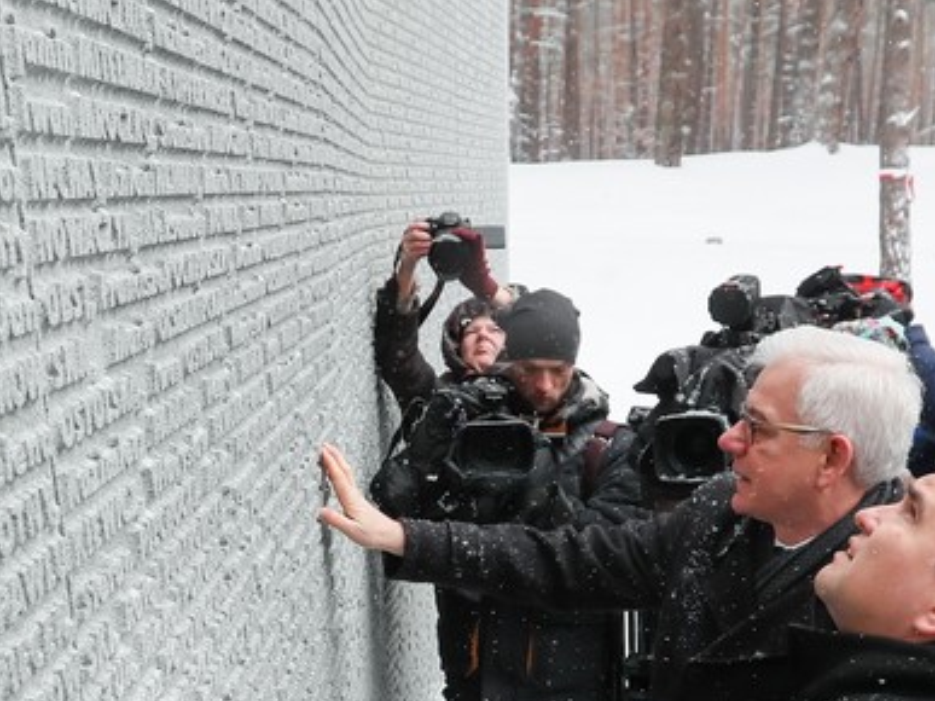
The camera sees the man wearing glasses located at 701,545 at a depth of 7.2 feet.
